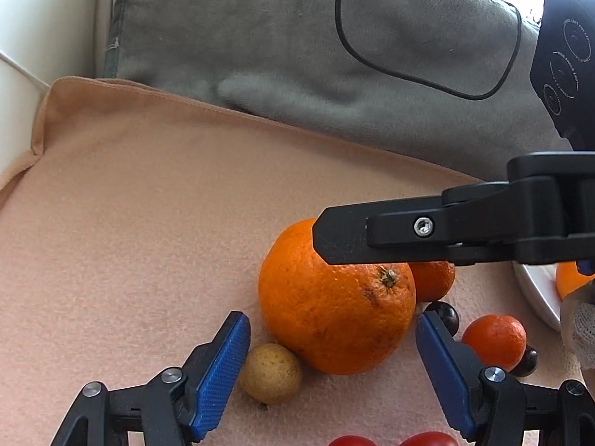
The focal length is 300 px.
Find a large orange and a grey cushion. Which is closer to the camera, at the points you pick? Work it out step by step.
Large orange: pixel (343, 319), depth ~ 10.5 cm
Grey cushion: pixel (222, 14), depth ~ 16.6 cm
Comparison: 10.5 < 16.6
Answer: large orange
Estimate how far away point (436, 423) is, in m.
0.13
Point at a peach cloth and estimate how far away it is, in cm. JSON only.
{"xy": [112, 258], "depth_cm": 12.3}
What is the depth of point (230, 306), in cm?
13.5
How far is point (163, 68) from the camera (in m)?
0.19
